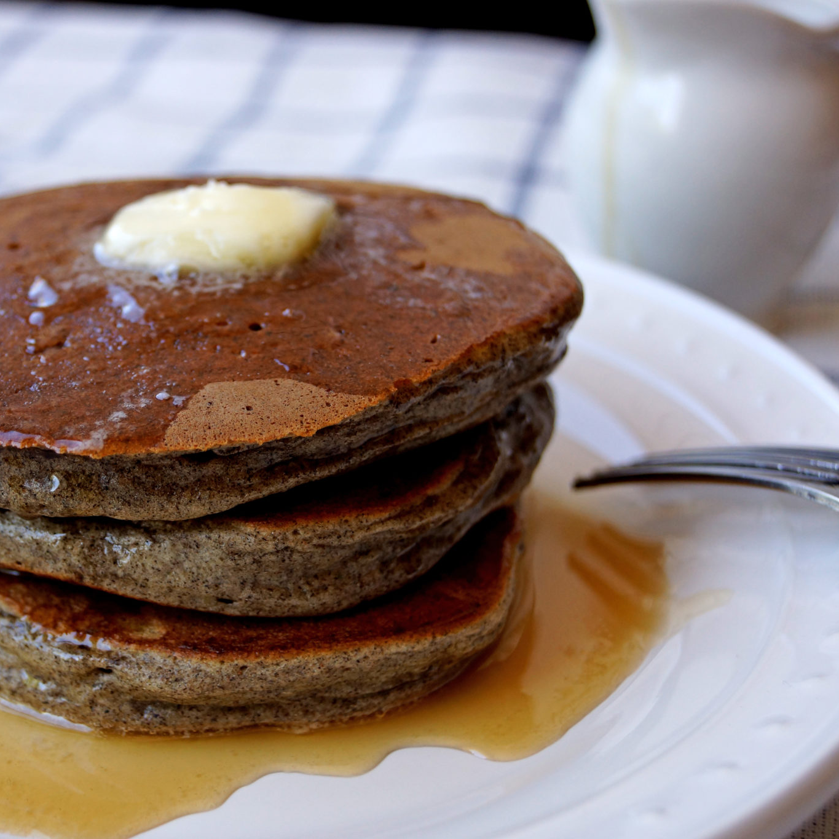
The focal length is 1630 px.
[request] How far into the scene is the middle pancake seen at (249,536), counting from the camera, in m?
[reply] 0.24 metres
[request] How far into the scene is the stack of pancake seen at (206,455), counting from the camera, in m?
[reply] 0.23 metres
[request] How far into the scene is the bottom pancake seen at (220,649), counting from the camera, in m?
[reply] 0.25 metres
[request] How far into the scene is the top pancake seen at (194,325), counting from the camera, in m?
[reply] 0.25 metres
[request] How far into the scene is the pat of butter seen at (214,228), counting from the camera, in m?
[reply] 0.27 metres
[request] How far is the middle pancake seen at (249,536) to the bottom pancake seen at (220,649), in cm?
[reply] 2 centimetres
